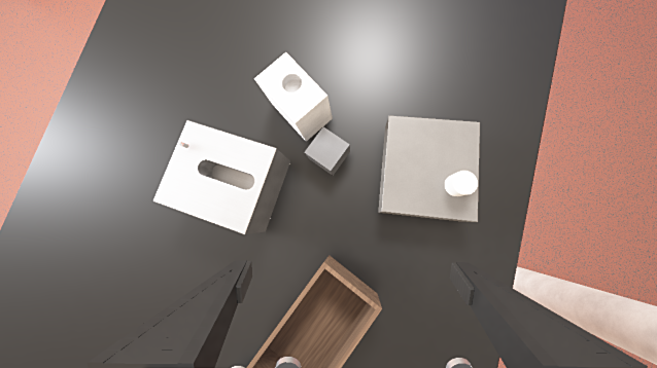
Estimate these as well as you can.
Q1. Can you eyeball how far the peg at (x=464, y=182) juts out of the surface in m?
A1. About 0.022 m.

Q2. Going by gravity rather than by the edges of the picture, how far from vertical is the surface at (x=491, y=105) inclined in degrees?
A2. About 90°.

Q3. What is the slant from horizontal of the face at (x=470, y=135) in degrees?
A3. About 0°.

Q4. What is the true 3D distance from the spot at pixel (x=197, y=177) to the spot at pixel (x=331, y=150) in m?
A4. About 0.127 m.

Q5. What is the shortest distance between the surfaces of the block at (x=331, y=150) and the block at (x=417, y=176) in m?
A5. About 0.035 m.

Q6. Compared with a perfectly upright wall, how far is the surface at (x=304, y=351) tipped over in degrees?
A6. About 90°.

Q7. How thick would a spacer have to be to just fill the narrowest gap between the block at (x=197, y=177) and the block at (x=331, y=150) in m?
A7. About 0.021 m.

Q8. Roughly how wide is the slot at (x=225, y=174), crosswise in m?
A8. About 0.015 m.

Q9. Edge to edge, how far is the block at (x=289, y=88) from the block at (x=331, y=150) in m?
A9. About 0.010 m.

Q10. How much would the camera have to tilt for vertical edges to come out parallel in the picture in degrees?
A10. About 82°.

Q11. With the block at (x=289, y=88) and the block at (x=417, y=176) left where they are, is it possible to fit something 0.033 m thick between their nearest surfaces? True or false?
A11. True.

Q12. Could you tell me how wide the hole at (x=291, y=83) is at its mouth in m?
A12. About 0.019 m.

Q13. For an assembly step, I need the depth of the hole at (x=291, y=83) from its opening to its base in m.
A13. About 0.013 m.

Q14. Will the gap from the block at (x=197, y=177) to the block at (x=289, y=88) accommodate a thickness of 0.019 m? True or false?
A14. True.

